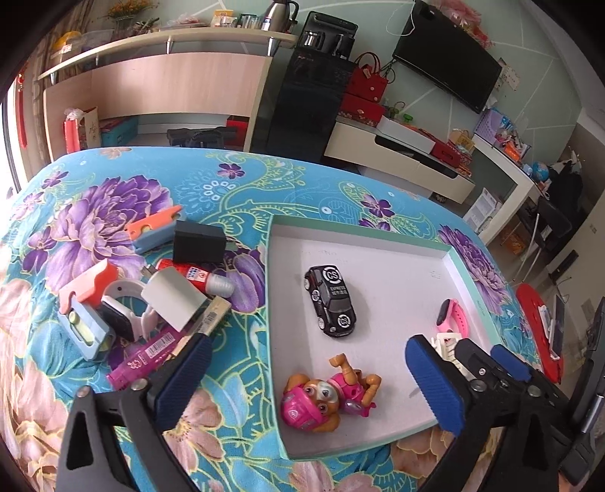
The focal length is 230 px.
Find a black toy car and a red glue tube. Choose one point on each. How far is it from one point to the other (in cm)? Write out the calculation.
Black toy car: at (330, 301), depth ≈ 19.9 cm
Red glue tube: at (197, 277), depth ≈ 18.9 cm
Gap across the image ≈ 11.8 cm
Depth gap = 19.9 - 18.9 = 1.0 cm
Distance = √(gap across the image² + depth gap²) = √(11.8² + 1.0²) = 11.8 cm
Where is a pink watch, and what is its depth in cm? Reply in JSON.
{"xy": [449, 316], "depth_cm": 23.5}
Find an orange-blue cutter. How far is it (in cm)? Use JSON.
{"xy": [152, 227], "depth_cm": 20.1}
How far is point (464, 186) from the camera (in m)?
1.50
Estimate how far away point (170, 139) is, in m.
0.95
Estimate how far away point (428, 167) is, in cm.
136.1
